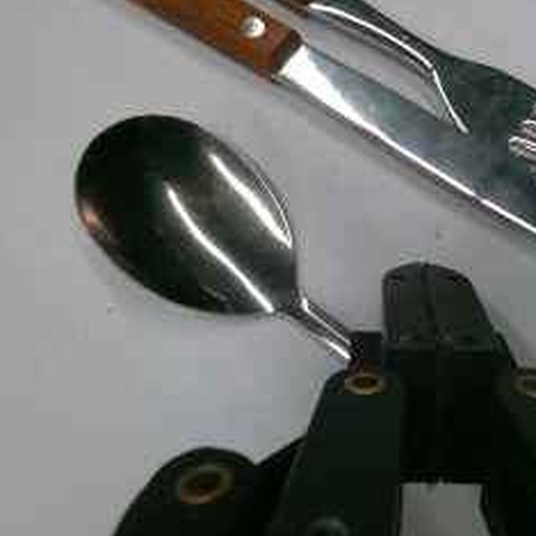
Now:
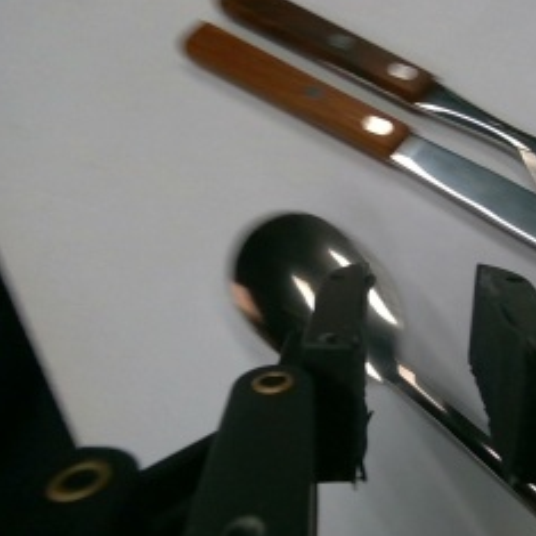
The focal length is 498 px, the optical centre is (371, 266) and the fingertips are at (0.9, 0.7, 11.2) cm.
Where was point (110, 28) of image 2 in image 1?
out of view
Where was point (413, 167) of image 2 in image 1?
[301, 84]
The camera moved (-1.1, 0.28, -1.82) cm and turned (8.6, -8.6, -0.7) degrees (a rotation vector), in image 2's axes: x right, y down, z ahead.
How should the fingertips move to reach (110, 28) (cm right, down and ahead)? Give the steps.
Match in image 1: out of view, so can't triangulate
Depth ≈ 20.5 cm
Right of the camera ≈ -10.9 cm
Down from the camera ≈ -9.9 cm
From the fingertips = (right, down, depth) − fingertips = (-10.9, -9.9, 20.5) − (0.9, 0.7, 11.2) = (-11.8, -10.6, 9.3) cm
Would the fingertips close on that exact spot? no
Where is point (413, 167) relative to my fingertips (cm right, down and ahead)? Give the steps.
Match in image 1: (301, 84)
Lens distortion: small
Without the rotation = (301, 84) rotated by (-8.6, 8.6, 0.7) degrees = (379, 166)
Disparity in x = 379 − 413 = -34 px
Pixels from centre = 379 − 371 = 8 px
Depth = (focal length × move right − pixels from centre × move ahead) / disparity = (498 × (-1.1) − 8 × (-1.82)) / (-34) = (-547.8 − (-14.56)) / (-34) = -533.24 / (-34) = 15.7 cm
Right of the camera = (x − centre x) × depth / focal length = (413 − 371) × 15.7 / 498 = 1.3 cm
Down from the camera = (y − centre y) × depth / focal length = (167 − 266) × 15.7 / 498 = -3.1 cm
From the fingertips = (right, down, depth) − fingertips = (1.3, -3.1, 15.7) − (0.9, 0.7, 11.2) = (0.4, -3.8, 4.5) cm
Would the fingertips close on that exact spot? no
